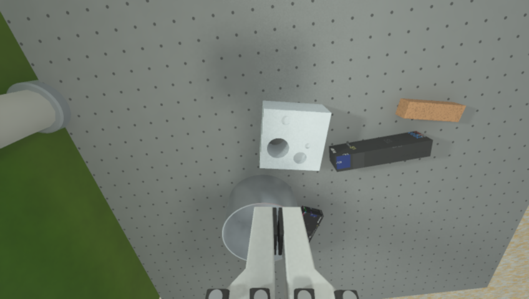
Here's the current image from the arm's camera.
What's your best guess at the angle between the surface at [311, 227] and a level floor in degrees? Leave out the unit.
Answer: 0
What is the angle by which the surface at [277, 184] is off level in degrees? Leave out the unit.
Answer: 89
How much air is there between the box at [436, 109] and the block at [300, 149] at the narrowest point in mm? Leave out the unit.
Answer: 145
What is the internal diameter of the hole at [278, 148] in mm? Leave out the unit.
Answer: 39
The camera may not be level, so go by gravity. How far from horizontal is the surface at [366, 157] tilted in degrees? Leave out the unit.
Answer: 0
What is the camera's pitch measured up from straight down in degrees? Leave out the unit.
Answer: 26
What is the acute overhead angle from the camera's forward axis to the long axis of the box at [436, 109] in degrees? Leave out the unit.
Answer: 82
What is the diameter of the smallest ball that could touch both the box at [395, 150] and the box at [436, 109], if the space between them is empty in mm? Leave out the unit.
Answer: 31
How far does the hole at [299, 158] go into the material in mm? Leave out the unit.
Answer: 13
